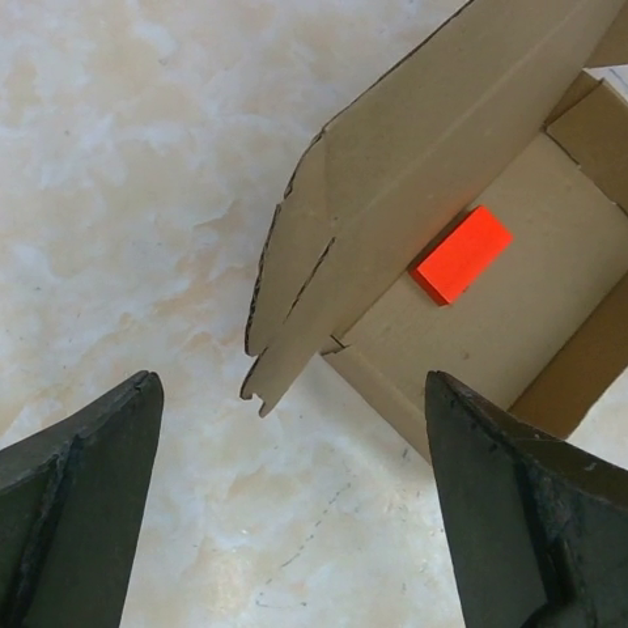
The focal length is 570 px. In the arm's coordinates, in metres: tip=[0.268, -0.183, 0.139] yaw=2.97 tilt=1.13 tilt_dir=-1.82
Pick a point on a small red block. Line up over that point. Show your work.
Small red block: pixel (476, 241)
Going straight down, the gripper lands at: (250, 420)
Error right in the picture ≈ 0.111 m
Error up in the picture ≈ 0.089 m
Picture right, in the arm's axes = (cos(yaw), sin(yaw)) = (cos(2.97), sin(2.97)) = (-0.985, 0.171)
Picture up, in the arm's axes = (-sin(yaw), cos(yaw)) = (-0.171, -0.985)
Move = error right × picture right + error up × picture up = 0.111 × (-0.985, 0.171) + 0.089 × (-0.171, -0.985) = (-0.125, -0.069) m
Target = tip + move = (0.268, -0.183) + (-0.125, -0.069) = (0.143, -0.252) m
Length of the move = √((-0.125)² + (-0.069)²) = 0.143 m
Lined up before the move (within 0.02 m)? 0.143 ≥ 0.02, so no
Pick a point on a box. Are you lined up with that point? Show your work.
Box: pixel (550, 177)
Going straight down, the gripper lands at: (250, 420)
Error right in the picture ≈ 0.165 m
Error up in the picture ≈ 0.135 m
Picture right, in the arm's axes = (cos(yaw), sin(yaw)) = (cos(2.97), sin(2.97)) = (-0.985, 0.171)
Picture up, in the arm's axes = (-sin(yaw), cos(yaw)) = (-0.171, -0.985)
Move = error right × picture right + error up × picture up = 0.165 × (-0.985, 0.171) + 0.135 × (-0.171, -0.985) = (-0.186, -0.105) m
Target = tip + move = (0.268, -0.183) + (-0.186, -0.105) = (0.082, -0.288) m
Length of the move = √((-0.186)² + (-0.105)²) = 0.214 m
Lined up (within 0.02 m)? 0.214 ≥ 0.02, so no
